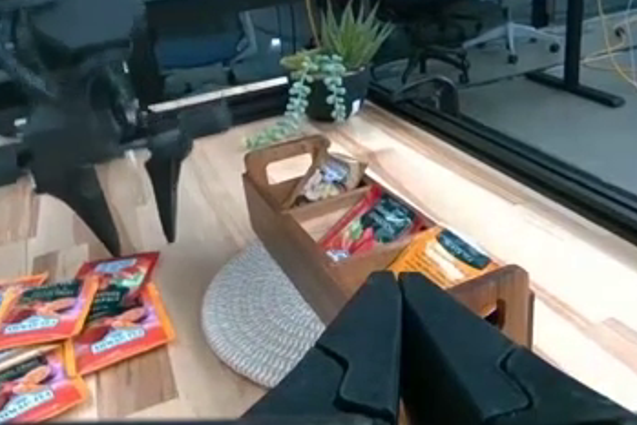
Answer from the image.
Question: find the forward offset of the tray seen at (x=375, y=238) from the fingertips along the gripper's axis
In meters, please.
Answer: 0.246 meters.

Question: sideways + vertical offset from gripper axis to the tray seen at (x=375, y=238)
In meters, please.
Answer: Right: 0.005 meters, down: 0.102 meters.

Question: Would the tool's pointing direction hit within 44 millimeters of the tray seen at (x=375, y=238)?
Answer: No.

